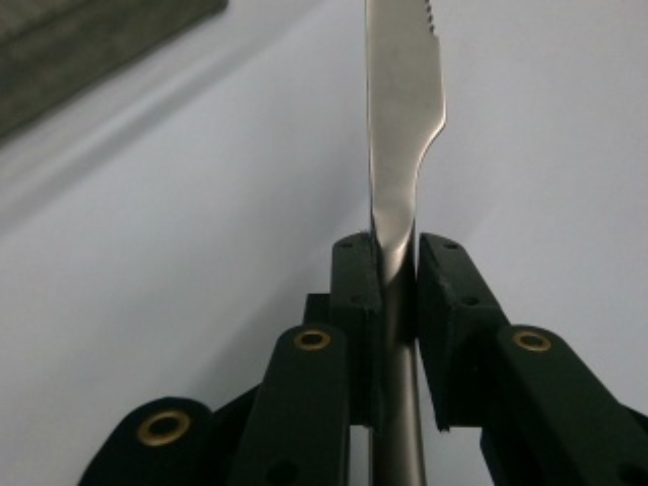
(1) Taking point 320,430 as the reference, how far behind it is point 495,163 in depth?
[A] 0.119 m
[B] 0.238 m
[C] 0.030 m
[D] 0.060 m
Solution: A
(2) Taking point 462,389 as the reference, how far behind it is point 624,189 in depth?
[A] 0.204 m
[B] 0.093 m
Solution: B
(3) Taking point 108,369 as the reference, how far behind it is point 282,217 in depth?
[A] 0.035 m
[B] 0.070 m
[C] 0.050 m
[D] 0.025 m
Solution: D
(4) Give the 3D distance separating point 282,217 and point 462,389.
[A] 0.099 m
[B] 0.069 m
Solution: A
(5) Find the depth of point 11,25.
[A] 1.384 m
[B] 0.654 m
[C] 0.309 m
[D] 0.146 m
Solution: D
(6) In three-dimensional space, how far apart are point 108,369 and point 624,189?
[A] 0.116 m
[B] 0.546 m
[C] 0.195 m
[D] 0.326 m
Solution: C
